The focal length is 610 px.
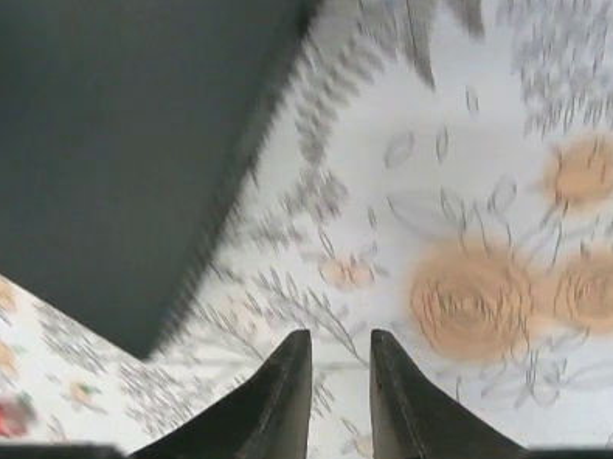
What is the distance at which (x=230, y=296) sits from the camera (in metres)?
0.23

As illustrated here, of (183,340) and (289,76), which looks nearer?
(289,76)

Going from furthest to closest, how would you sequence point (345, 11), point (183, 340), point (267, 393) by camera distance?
point (183, 340) > point (345, 11) > point (267, 393)

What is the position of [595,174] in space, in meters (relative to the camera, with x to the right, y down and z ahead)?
(0.084, -0.016, 0.172)

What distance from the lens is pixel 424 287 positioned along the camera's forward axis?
0.20 meters

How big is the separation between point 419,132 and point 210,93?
62 millimetres

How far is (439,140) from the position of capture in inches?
7.22

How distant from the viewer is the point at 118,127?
7.38 inches

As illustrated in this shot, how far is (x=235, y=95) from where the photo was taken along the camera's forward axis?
6.77 inches

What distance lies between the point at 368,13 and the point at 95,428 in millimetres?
218

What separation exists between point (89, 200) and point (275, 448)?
0.14 m

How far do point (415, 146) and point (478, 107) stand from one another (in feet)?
0.07

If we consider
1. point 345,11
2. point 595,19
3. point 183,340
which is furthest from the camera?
point 183,340

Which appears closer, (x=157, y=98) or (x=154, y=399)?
(x=157, y=98)

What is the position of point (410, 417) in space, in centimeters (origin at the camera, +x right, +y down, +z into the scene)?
(1.6, 2.8, 9.0)

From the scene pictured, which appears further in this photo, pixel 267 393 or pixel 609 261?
pixel 609 261

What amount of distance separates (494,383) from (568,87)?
10.2cm

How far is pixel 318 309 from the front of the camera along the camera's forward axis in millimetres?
219

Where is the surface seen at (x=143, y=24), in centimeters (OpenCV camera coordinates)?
(-4.4, -5.6, 17.3)

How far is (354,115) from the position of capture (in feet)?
0.62

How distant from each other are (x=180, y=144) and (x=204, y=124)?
10mm

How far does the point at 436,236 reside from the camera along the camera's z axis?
0.20 metres

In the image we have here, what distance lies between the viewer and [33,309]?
0.27 metres
